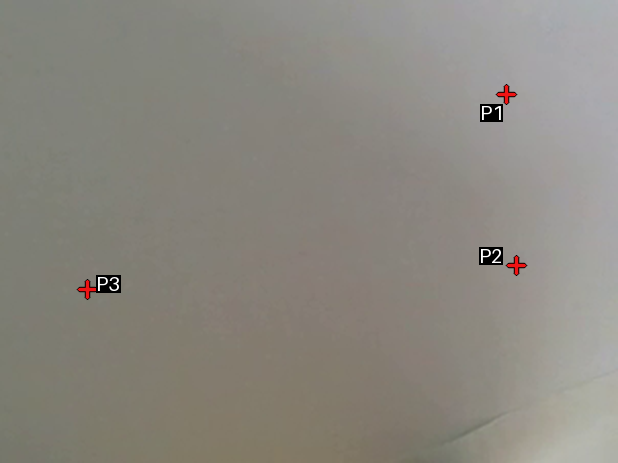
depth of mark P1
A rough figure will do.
Approx. 8 centimeters.
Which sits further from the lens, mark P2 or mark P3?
Mark P2.
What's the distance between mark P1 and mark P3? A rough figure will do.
Approx. 4 centimeters.
